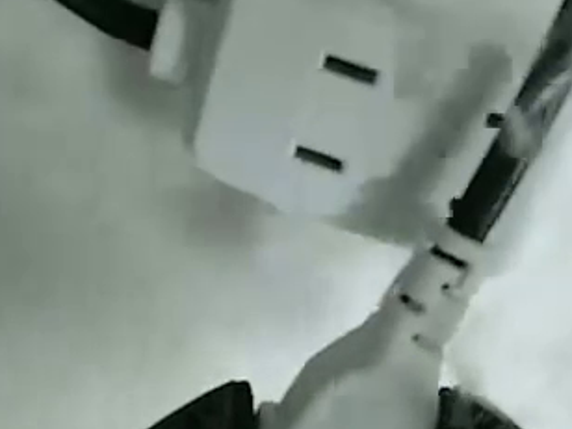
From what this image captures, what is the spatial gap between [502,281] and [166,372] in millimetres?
63

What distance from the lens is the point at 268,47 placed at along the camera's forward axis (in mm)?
122

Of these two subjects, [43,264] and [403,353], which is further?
[43,264]

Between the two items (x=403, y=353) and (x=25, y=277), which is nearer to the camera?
(x=403, y=353)

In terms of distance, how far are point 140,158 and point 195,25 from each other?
25mm

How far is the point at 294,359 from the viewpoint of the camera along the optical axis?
0.505 ft

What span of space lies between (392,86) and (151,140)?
0.042 m

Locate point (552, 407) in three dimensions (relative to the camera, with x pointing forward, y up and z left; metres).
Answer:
(0.156, -0.036, -0.050)

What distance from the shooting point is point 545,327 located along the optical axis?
0.494 ft

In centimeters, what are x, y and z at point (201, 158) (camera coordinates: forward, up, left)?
(12.7, 0.8, 1.3)

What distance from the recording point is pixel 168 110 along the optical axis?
0.456 ft

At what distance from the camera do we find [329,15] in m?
0.120

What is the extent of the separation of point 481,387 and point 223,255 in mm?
54

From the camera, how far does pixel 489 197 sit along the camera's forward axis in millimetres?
117

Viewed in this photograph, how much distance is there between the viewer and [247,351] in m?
0.154

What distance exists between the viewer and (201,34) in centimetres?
12.9

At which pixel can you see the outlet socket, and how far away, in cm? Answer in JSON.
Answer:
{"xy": [298, 112], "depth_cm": 12.4}
